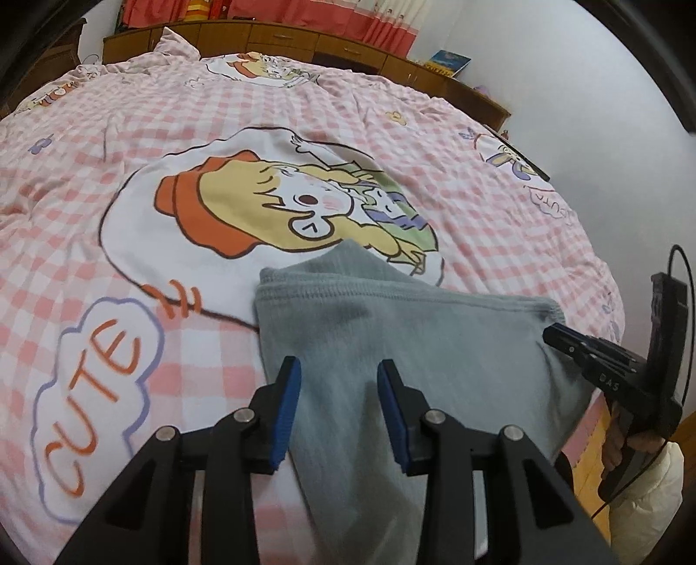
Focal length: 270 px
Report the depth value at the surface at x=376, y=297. 0.140 m.
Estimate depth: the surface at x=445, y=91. 1.622 m.
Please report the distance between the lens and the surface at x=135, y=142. 0.221 m.
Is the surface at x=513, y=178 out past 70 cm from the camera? No.
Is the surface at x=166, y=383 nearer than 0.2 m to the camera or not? Yes.
